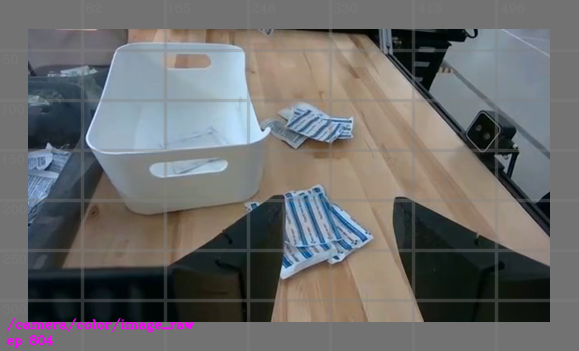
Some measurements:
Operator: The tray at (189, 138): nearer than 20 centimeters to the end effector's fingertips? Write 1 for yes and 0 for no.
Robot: 0
